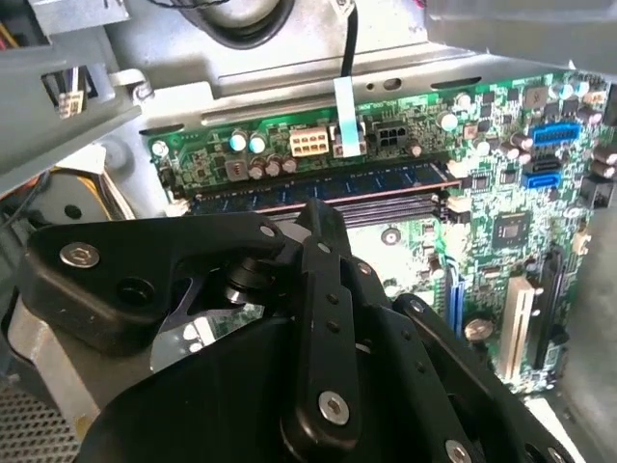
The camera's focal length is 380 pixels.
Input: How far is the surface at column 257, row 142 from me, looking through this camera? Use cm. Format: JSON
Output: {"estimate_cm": 19.1}
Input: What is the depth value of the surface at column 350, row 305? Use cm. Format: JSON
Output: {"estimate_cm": 9.3}
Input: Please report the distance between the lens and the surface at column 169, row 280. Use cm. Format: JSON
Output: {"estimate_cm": 7.5}
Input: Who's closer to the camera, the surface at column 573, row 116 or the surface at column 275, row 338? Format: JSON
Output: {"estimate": "surface at column 275, row 338"}
